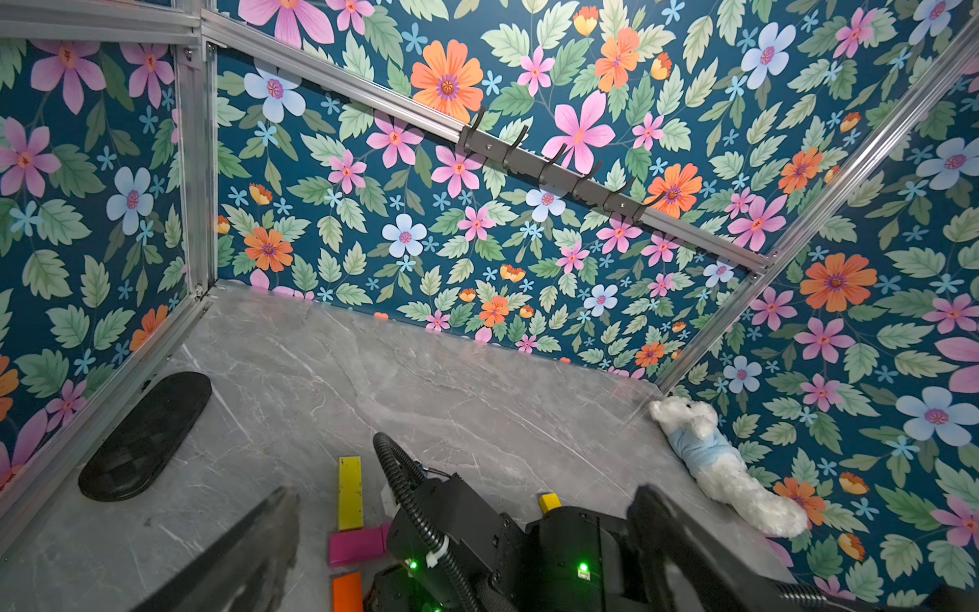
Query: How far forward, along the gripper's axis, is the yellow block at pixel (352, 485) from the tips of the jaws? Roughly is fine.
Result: 24 cm
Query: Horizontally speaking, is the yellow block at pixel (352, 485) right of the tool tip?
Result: no
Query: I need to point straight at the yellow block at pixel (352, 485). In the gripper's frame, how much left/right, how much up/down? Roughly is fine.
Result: 16 cm to the left; 31 cm down
